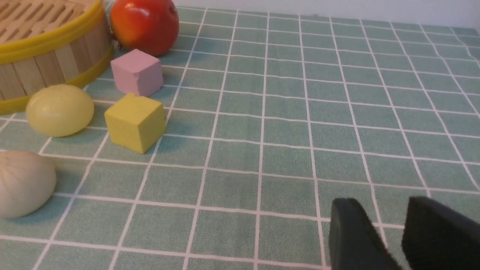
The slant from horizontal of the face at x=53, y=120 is 69°.
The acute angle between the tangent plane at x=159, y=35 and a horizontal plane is 85°.
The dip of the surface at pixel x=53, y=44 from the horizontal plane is 89°.
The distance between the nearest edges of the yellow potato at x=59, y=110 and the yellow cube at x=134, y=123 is 2.8 cm.
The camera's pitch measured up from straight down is 47°.
